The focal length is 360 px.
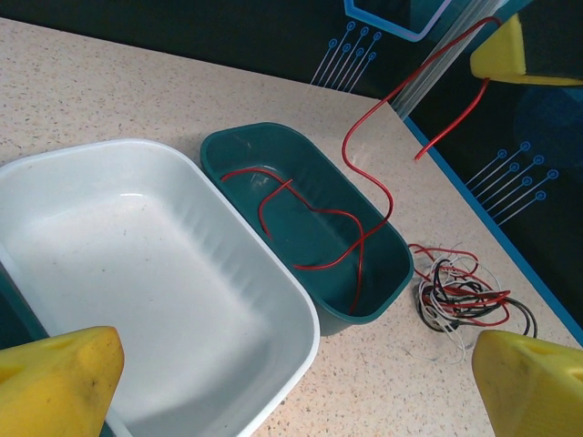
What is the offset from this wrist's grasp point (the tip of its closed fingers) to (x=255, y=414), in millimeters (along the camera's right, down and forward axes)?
(-24, 90, 129)

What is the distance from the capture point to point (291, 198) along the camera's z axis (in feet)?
1.500

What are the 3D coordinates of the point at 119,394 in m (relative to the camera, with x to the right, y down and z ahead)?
(-0.120, 0.123, 0.245)

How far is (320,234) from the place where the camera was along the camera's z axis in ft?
1.446

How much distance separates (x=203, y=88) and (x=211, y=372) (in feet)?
1.336

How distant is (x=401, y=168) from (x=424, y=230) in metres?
0.148

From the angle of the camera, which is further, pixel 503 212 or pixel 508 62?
pixel 503 212

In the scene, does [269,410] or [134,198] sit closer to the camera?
[269,410]

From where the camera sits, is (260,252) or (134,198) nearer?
(260,252)

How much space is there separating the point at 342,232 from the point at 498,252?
36.6 cm

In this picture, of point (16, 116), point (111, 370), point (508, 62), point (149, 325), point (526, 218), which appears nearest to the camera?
point (111, 370)

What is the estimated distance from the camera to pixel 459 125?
2.566 feet

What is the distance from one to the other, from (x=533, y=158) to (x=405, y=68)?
0.330 m

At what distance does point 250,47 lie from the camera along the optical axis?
0.601 meters

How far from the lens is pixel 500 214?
722mm

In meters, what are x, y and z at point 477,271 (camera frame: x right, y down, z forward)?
(0.298, 0.086, 0.563)

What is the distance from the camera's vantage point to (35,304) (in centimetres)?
25.2

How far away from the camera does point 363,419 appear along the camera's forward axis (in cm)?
31.8

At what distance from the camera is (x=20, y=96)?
0.366 m

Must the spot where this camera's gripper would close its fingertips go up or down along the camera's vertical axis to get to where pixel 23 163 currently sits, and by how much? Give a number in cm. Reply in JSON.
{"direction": "up", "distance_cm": 7.3}

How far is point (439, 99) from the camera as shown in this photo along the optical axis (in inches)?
32.12

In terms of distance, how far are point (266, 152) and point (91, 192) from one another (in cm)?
21.1

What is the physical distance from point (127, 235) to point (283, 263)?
0.145 meters

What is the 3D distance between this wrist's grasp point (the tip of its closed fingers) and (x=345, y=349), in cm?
28.6

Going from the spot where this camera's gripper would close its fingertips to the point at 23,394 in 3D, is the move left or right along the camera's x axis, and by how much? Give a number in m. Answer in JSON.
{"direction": "left", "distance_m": 0.049}

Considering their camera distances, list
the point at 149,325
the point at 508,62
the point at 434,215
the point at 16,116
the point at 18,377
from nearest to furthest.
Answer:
the point at 18,377
the point at 508,62
the point at 149,325
the point at 16,116
the point at 434,215

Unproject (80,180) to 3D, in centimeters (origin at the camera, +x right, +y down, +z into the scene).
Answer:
(-17.8, -3.2, 29.8)
